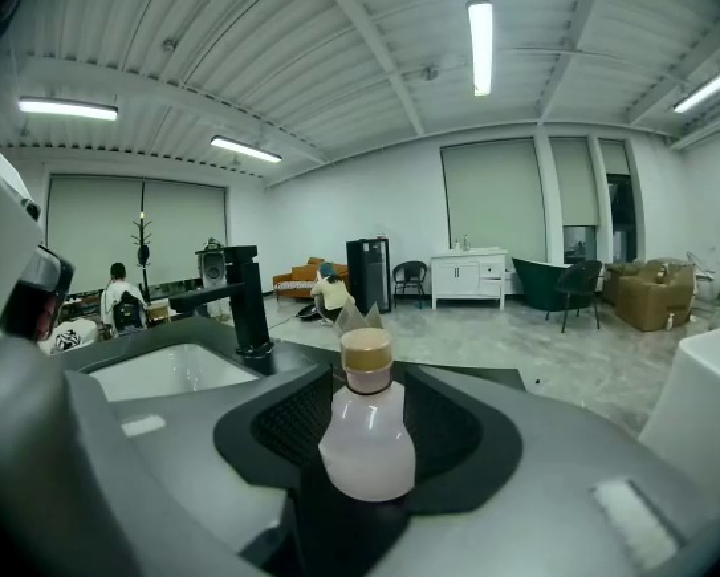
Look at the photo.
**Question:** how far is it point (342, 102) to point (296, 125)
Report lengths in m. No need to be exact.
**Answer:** 0.8m

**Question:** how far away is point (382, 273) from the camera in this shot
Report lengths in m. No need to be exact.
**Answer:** 2.6m

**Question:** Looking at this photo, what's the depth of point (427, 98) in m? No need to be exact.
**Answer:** 1.8m

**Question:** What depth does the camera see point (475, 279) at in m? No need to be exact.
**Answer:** 2.3m

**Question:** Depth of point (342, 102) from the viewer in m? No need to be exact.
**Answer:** 1.9m

